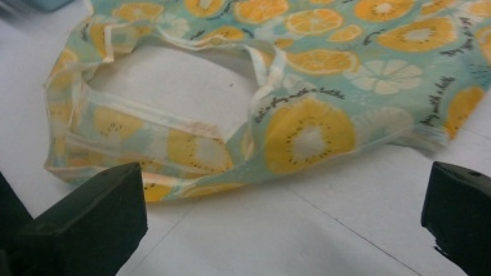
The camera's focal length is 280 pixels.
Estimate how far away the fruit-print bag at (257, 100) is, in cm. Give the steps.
True size ≈ 27.6 cm
Edges: (48, 100), (478, 100)
Size in the image = 478 - 48 = 430 px
Distance from the camera = focal length × true size / size in the image = 280 × 27.6 / 430 = 18.0 cm
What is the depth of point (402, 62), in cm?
16.9
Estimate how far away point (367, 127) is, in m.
0.143
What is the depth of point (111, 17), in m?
0.251
